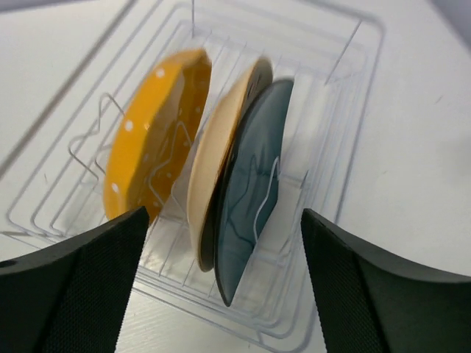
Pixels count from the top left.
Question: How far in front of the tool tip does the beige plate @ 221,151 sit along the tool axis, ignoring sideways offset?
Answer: 2.1in more.

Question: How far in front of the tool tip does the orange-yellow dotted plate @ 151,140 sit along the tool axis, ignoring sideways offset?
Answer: 3.1in more.

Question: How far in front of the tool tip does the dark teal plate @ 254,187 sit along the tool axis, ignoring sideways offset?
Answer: 3.0in more.

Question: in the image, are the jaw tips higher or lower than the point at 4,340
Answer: The jaw tips are higher in the image.

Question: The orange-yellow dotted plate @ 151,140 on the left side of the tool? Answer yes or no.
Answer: Yes.

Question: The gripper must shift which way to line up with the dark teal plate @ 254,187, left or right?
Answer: Right!

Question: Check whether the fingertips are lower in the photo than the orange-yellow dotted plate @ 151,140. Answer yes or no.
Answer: Yes.

